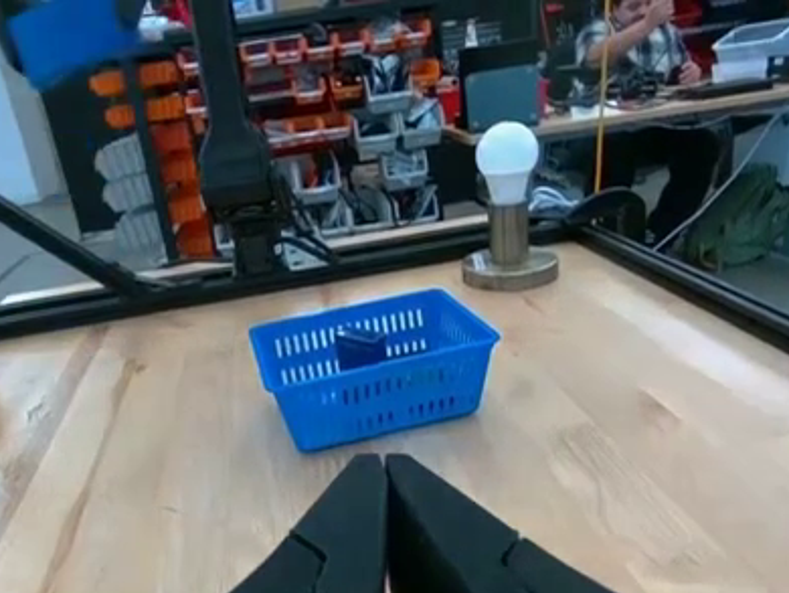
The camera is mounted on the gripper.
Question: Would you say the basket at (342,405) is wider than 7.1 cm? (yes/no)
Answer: Yes.

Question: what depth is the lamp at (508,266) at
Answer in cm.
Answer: Around 66.2 cm.

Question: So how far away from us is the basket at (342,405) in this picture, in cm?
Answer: Around 42.1 cm.

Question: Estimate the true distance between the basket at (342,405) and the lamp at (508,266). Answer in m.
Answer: Around 0.326 m.

